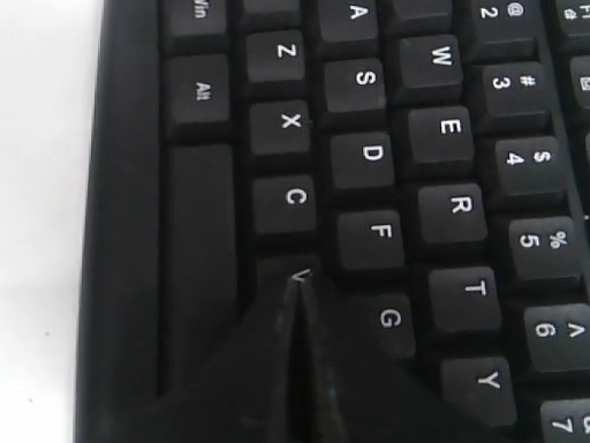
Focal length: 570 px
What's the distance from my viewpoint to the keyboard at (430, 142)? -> 134 millimetres
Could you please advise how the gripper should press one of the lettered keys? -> Please press straight down on the centre of the key with light force, taking care not to touch its neighbours.
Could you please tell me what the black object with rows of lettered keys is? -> A computer keyboard
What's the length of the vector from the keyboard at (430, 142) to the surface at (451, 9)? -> 36 millimetres
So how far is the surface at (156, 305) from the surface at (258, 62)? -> 63 millimetres
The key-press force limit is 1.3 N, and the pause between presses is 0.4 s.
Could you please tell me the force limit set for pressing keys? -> 1.3 N
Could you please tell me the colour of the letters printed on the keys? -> White
